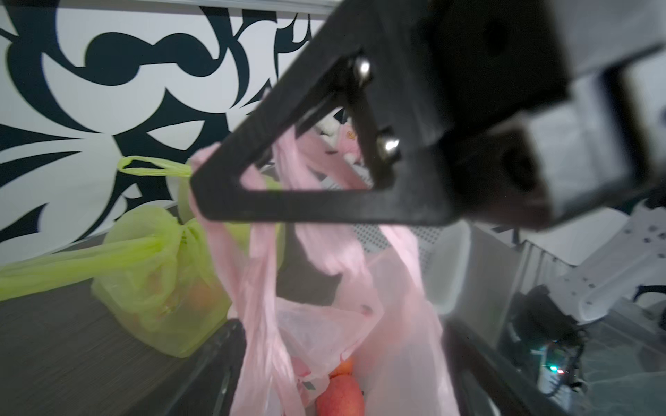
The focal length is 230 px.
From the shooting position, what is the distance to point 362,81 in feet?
0.20

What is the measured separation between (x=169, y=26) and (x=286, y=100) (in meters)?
0.57

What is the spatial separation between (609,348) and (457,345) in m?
0.70

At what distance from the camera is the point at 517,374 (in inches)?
2.50

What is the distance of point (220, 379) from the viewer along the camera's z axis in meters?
0.08

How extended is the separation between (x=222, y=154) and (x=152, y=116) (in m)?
0.58

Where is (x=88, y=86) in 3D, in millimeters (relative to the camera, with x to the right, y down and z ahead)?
(-442, -186, 410)

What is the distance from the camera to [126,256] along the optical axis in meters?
0.26

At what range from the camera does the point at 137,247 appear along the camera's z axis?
26.9 centimetres

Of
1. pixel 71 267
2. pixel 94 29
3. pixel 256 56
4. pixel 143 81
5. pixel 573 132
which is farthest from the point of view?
pixel 256 56

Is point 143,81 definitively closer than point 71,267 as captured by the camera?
No

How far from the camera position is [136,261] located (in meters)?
0.26

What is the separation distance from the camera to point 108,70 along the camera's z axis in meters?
0.42

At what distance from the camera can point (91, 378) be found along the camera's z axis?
334 mm

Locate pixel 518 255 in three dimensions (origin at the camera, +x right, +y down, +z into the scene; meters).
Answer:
(0.497, 0.144, 0.645)

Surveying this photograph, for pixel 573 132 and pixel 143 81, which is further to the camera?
pixel 143 81

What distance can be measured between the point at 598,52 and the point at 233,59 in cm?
66.7

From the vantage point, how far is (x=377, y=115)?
0.199 feet

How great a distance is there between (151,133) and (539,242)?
1049 millimetres

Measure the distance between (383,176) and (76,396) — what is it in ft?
1.71

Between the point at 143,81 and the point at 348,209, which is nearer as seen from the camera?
the point at 348,209

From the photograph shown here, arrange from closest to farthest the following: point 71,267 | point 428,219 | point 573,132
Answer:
point 573,132 < point 428,219 < point 71,267

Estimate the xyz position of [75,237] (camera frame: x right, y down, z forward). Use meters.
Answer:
(-0.552, 0.074, 0.486)
